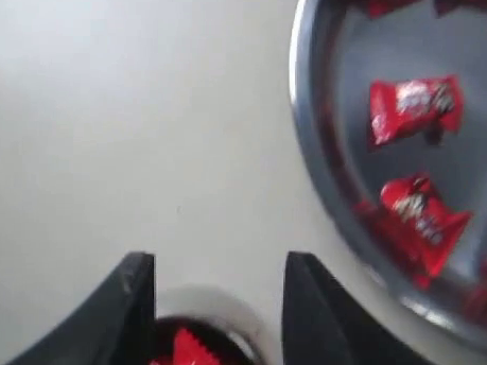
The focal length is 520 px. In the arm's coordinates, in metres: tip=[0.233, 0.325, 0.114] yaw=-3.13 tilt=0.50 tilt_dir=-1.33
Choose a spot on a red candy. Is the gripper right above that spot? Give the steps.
Red candy: pixel (411, 107)
Spot straight below the gripper: (250, 253)
Offset right in the image ≈ 0.073 m
Offset up in the image ≈ 0.067 m
Image right, in the arm's axes = (cos(yaw), sin(yaw)) = (cos(-3.13), sin(-3.13)) = (-1.000, -0.012)
Image up, in the arm's axes = (-sin(yaw), cos(yaw)) = (0.012, -1.000)
Move = offset right * image right + offset up * image up = 0.073 * (-1.000, -0.012) + 0.067 * (0.012, -1.000) = (-0.072, -0.068) m
Goal = tip + move = (0.233, 0.325) + (-0.072, -0.068) = (0.161, 0.257) m
Distance to move = sqrt((-0.072)^2 + (-0.068)^2) = 0.099 m
Lined up (within 0.02 m)? 0.099 >= 0.02, so no
